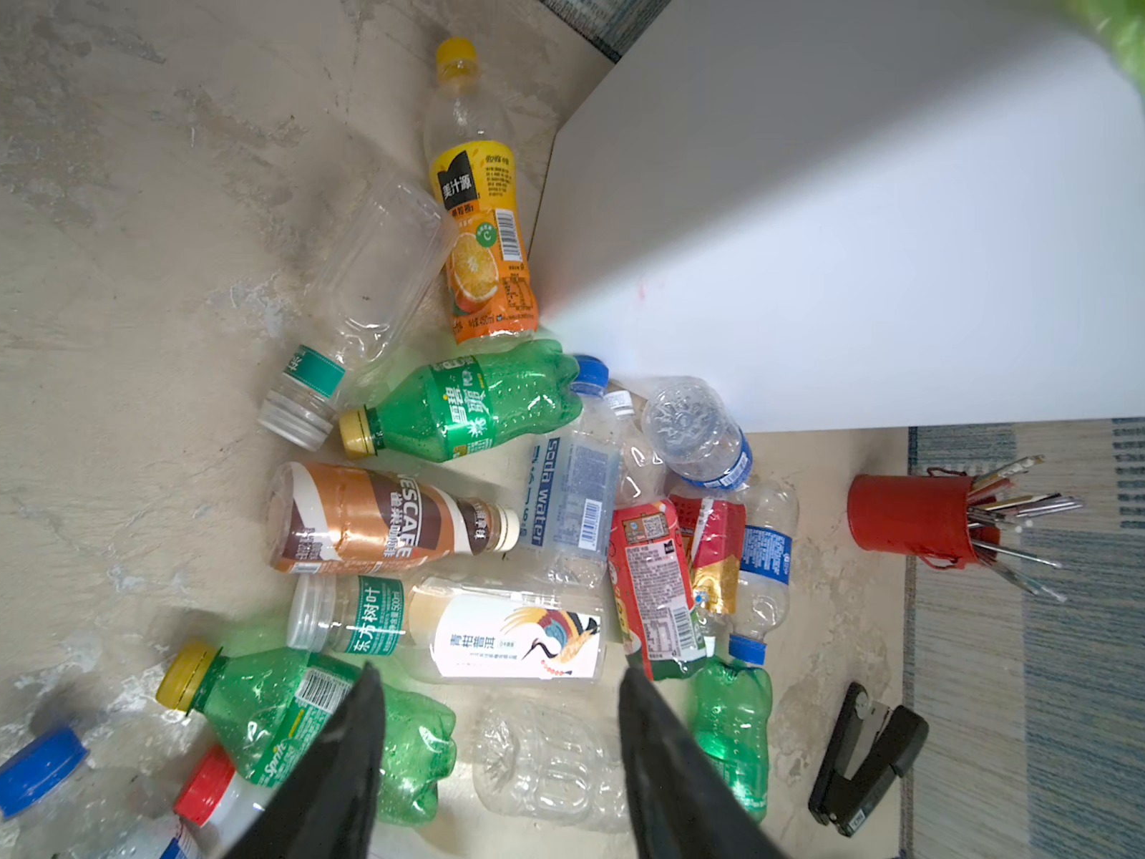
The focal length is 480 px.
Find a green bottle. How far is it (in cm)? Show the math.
Position in the image: (472, 401)
Endpoints: (342, 436), (575, 378)
Size in the image = √((575 - 342)² + (436 - 378)²) = 240 px
Actual size ≈ 15.3 cm
Distance = focal length × actual size / size in the image = 480 × 15.3 / 240 = 30.6 cm
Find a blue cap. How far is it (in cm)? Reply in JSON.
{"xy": [43, 764], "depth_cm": 21.5}
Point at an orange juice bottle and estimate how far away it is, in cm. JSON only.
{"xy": [467, 150], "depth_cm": 32.2}
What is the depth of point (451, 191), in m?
0.329
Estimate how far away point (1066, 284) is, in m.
0.189
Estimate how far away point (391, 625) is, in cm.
27.7
